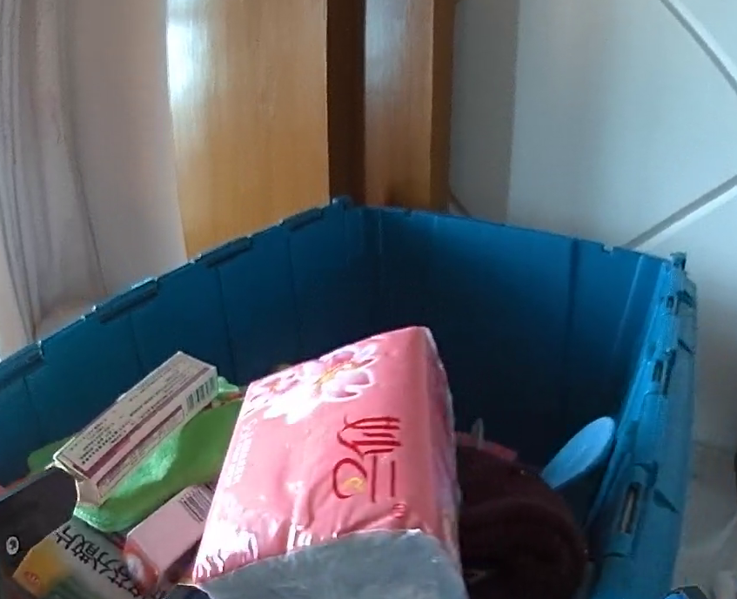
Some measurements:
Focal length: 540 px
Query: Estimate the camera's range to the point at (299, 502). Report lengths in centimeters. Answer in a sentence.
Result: The point at (299, 502) appears at a camera distance of 14.9 cm.
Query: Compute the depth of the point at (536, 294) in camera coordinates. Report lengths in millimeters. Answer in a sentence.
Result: The point at (536, 294) sits 566 mm from the camera.
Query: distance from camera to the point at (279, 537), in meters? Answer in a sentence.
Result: The depth of the point at (279, 537) is 0.141 m.
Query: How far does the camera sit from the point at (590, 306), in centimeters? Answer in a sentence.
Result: The estimated depth of the point at (590, 306) from the camera is 53.8 cm.
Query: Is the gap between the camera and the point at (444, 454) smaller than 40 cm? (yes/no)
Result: yes
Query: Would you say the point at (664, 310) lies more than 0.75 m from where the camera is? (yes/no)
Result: no
